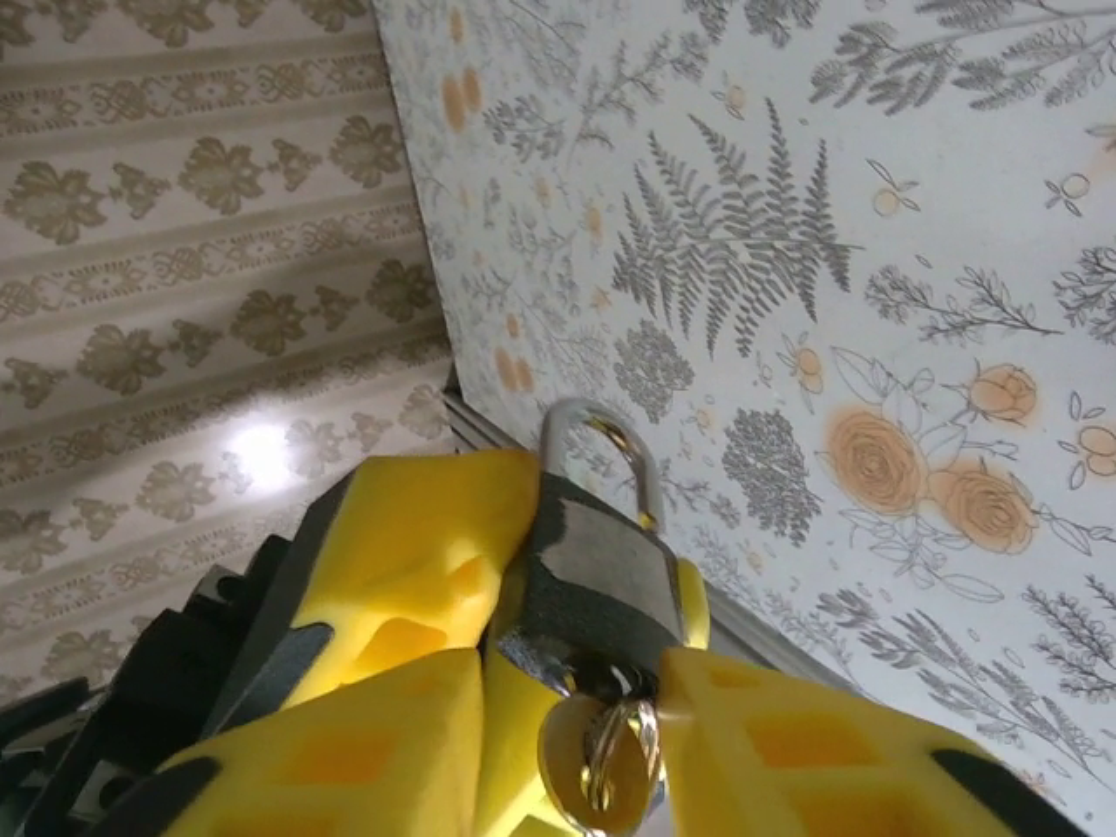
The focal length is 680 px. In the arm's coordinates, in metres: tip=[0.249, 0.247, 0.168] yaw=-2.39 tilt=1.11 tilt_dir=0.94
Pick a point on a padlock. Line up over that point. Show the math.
Padlock: pixel (586, 618)
Spot straight below the gripper: (571, 677)
Offset right in the picture ≈ -0.002 m
Offset up in the picture ≈ 0.008 m
Picture right, in the arm's axes = (cos(yaw), sin(yaw)) = (cos(-2.39), sin(-2.39)) = (-0.731, -0.683)
Picture up, in the arm's axes = (-sin(yaw), cos(yaw)) = (0.683, -0.731)
Move = offset right · picture right + offset up · picture up = -0.002 · (-0.731, -0.683) + 0.008 · (0.683, -0.731) = (0.007, -0.004) m
Goal = tip + move = (0.249, 0.247) + (0.007, -0.004) = (0.256, 0.243) m
Distance to move = √(0.007² + (-0.004)²) = 0.008 m
Lined up before moving (within 0.02 m)? 0.008 < 0.02, so yes
